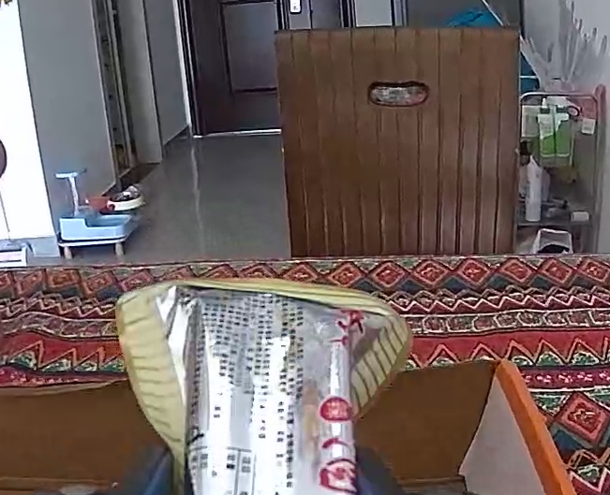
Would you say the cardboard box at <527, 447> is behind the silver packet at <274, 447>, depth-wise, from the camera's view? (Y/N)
Y
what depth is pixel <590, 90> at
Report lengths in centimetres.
192.1 centimetres
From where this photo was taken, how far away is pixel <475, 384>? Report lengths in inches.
11.8 inches
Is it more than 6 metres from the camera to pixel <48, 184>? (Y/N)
N
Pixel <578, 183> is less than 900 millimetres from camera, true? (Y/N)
N
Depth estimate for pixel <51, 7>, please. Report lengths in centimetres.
276.2 centimetres
